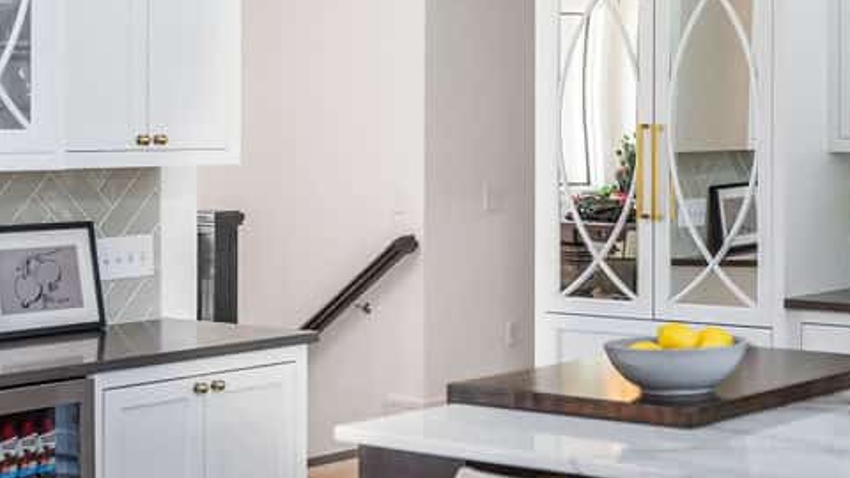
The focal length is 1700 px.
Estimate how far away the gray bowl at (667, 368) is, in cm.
301.0
